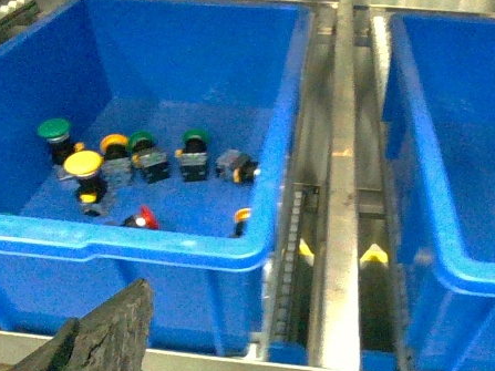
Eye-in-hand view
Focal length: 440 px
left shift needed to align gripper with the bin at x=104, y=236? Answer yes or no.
Yes.

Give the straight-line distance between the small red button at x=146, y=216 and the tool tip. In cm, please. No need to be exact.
~45cm.

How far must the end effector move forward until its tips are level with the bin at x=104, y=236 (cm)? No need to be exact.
~17cm.

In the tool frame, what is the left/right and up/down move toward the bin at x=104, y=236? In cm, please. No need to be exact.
Left 13cm, then down 10cm.

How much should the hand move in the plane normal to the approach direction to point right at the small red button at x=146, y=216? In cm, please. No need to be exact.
Left 17cm, then down 20cm.

